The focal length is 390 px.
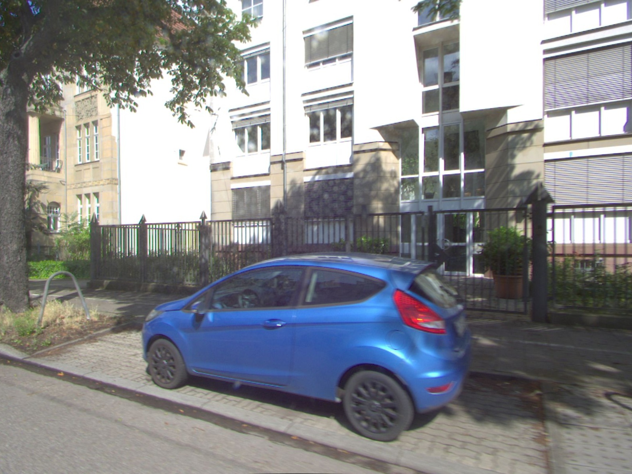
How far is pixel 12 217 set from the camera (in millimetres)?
7412

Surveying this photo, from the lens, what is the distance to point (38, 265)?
17.0 m

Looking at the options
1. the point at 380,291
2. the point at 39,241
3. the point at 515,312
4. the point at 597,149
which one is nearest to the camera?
the point at 380,291

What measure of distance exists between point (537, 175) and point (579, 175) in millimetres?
1062

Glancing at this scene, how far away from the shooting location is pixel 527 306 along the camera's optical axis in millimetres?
8345

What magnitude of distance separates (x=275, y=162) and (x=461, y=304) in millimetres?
13697

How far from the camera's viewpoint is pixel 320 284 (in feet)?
12.3

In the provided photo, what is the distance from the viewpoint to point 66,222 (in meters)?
23.3

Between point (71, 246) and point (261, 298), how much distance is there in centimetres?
2021

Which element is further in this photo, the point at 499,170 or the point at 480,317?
the point at 499,170

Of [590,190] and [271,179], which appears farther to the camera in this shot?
[271,179]

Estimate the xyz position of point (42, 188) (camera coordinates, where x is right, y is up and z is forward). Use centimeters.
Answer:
(-1541, 262, 2111)

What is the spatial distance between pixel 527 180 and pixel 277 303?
10.4m

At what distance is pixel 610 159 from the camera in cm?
1143

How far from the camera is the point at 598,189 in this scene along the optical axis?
11553mm

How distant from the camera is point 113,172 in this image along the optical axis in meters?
21.5

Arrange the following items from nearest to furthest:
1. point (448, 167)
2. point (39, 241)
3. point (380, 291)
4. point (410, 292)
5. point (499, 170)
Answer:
point (410, 292)
point (380, 291)
point (499, 170)
point (448, 167)
point (39, 241)

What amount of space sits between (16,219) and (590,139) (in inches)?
575

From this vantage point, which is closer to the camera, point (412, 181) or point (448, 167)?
point (412, 181)

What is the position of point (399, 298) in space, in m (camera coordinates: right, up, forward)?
(0.70, -0.50, 3.26)

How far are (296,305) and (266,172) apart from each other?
1238 cm

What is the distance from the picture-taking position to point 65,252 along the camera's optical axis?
71.0 feet

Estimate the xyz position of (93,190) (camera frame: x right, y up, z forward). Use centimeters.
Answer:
(-1307, 264, 2215)
